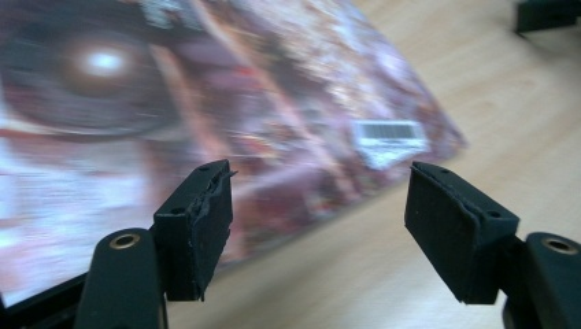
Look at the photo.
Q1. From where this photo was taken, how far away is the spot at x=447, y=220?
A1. About 7.5 centimeters from the camera.

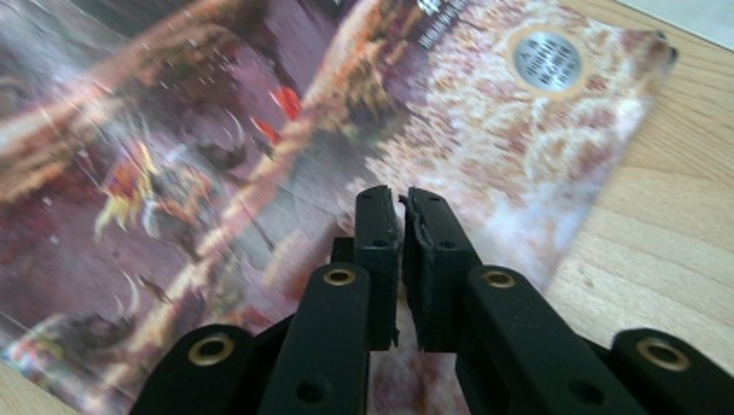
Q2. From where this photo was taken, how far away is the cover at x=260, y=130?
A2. About 13.7 centimeters from the camera.

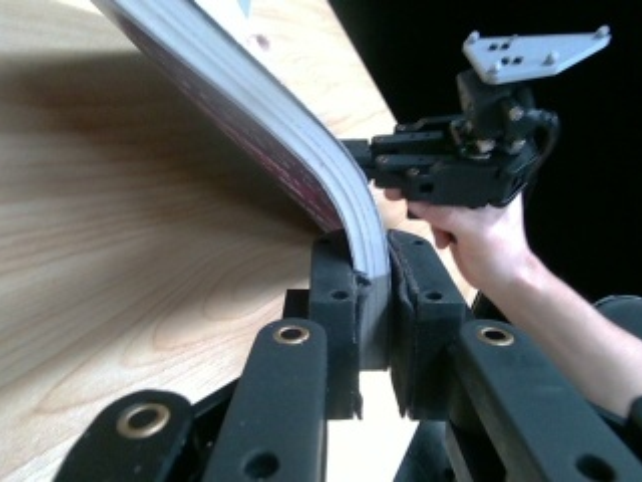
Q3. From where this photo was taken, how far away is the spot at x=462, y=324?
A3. About 7.6 centimeters from the camera.

